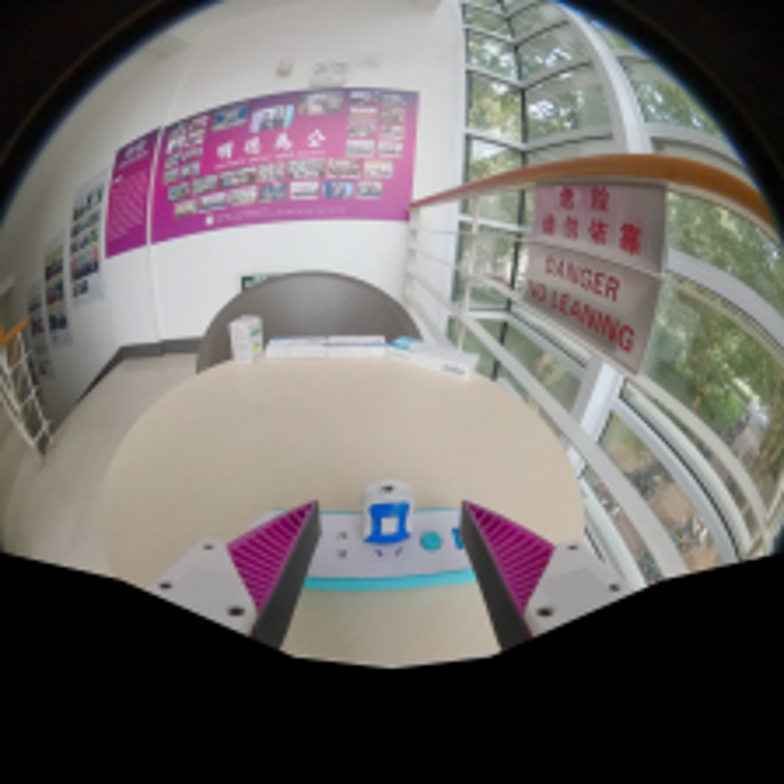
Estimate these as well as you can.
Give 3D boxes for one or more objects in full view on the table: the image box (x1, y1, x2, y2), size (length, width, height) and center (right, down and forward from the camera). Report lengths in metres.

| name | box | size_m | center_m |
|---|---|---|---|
| small white box | [364, 480, 413, 546] | [0.031, 0.021, 0.079] | [-0.004, 0.099, 0.201] |

